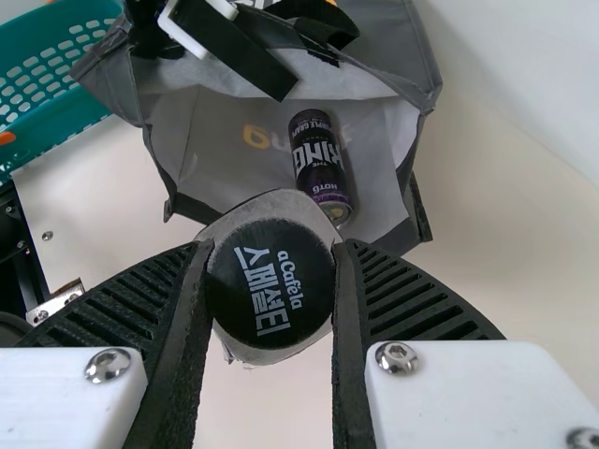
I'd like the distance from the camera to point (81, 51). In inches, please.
Approximately 27.0 in
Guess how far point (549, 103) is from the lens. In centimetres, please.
Approximately 40.7 cm
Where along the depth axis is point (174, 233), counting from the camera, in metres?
Approximately 0.459 m
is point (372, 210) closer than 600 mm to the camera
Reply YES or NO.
YES
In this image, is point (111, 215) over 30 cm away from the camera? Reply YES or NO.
YES
